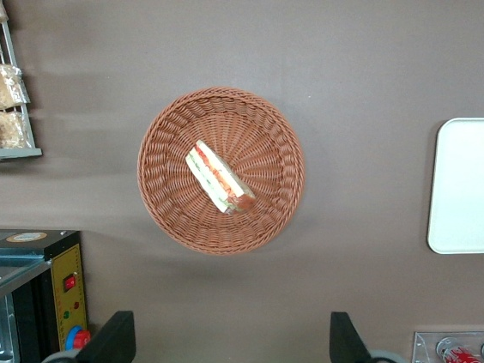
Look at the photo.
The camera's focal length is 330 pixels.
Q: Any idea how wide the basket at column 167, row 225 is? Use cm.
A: Approximately 29.1 centimeters.
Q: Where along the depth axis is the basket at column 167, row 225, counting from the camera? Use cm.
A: Approximately 60.6 centimeters.
